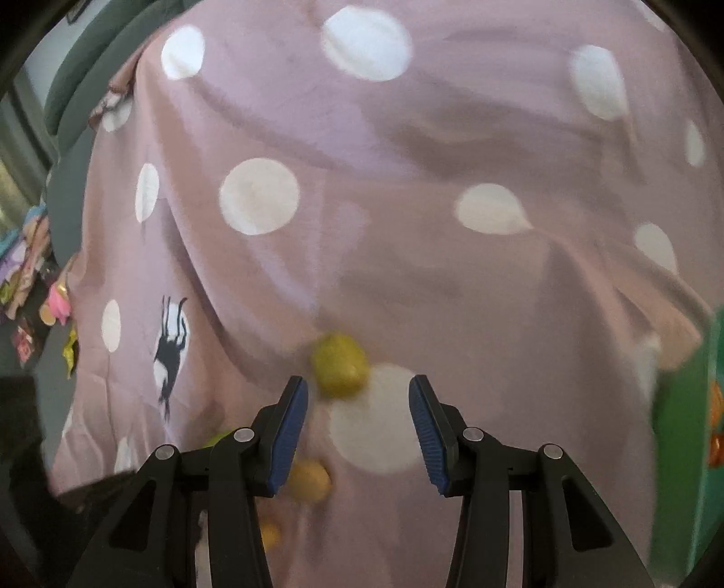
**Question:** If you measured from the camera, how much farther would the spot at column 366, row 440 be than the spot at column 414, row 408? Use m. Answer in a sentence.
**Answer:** The gap is 0.052 m.

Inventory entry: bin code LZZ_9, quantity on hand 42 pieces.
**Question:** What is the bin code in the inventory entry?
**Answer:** The bin code is LZZ_9.

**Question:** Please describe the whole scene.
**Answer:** A robot gripper with two dark jaws reaches in from the bottom of the view, over a dusty pink cloth with white spots. A few small round yellowish objects lie on the cloth near the jaws. Part of a green container is at the right edge, and some colorful items are bunched up at the left.

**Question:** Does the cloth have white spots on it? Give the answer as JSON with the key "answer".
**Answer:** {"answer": "yes"}

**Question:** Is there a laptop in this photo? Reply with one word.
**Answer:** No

